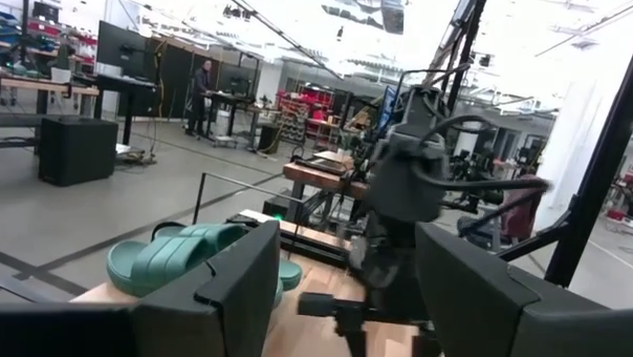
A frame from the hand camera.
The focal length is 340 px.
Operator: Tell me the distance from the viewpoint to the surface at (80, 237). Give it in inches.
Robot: 89.3 inches
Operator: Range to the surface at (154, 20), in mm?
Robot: 5104 millimetres
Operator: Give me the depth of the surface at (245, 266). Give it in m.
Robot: 0.073 metres
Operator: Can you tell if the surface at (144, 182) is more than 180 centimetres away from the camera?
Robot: Yes
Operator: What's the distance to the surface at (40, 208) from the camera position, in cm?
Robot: 253.0 centimetres
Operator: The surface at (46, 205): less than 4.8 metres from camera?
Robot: Yes
